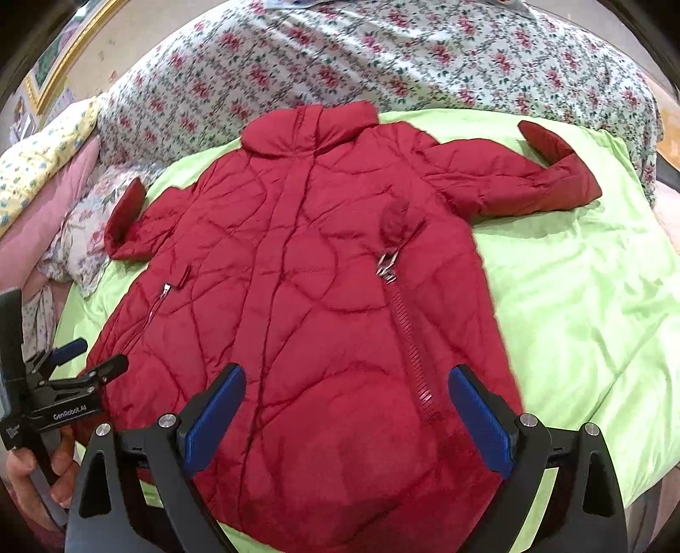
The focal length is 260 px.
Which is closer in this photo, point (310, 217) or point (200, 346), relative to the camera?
point (200, 346)

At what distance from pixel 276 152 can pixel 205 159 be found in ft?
1.007

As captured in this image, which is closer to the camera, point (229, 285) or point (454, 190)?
point (229, 285)

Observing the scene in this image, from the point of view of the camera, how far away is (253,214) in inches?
11.58

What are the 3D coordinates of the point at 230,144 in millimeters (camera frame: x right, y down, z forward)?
(-271, -350, 513)

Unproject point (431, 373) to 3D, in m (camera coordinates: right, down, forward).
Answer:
(0.060, 0.057, 0.167)

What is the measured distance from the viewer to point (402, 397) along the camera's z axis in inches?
6.43

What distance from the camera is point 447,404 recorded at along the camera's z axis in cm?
15.5

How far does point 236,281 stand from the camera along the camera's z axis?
0.741 ft

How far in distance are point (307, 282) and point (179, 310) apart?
13.5 cm

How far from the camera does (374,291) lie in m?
0.204

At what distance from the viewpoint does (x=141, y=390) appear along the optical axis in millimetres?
166

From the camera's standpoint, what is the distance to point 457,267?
0.680 ft

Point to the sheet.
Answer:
(586,306)

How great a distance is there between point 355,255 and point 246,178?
0.248 metres

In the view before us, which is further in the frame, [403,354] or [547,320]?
[547,320]

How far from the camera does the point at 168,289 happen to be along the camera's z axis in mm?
244

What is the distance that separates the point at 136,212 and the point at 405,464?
2.036 feet

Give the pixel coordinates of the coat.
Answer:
(322,306)
